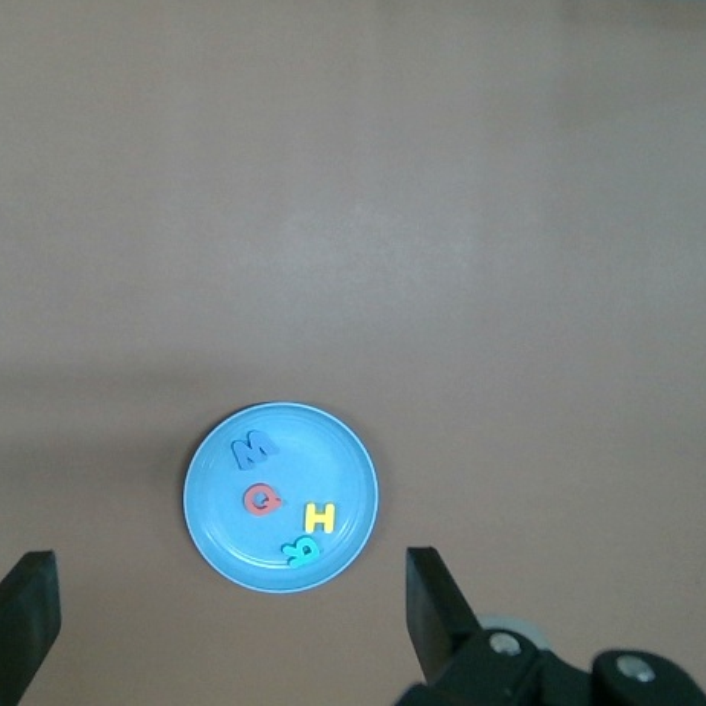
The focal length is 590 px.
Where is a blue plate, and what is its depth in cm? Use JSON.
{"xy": [280, 485], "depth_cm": 61.6}
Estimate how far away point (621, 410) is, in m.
0.63
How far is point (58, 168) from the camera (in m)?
0.59
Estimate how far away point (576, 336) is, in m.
0.63
